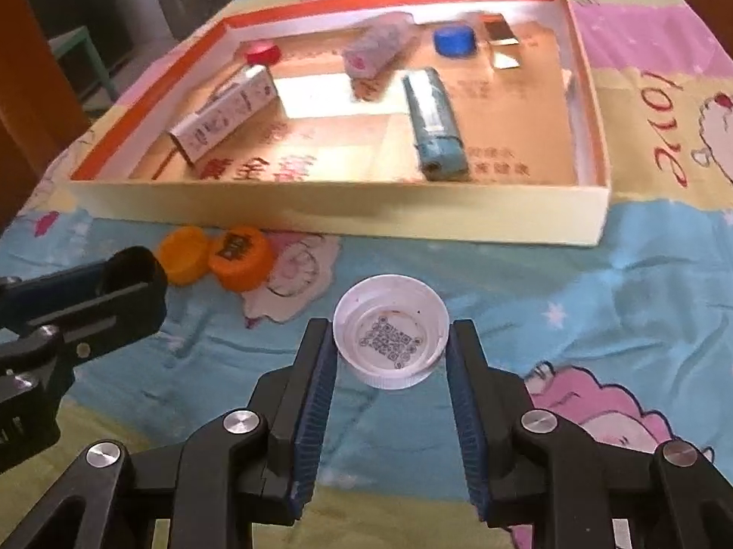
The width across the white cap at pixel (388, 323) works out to 3.0 centimeters.
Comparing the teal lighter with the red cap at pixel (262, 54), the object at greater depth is the red cap.
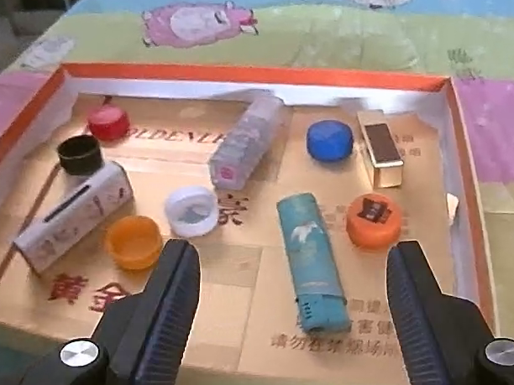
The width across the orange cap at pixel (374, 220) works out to 3.0 centimeters.
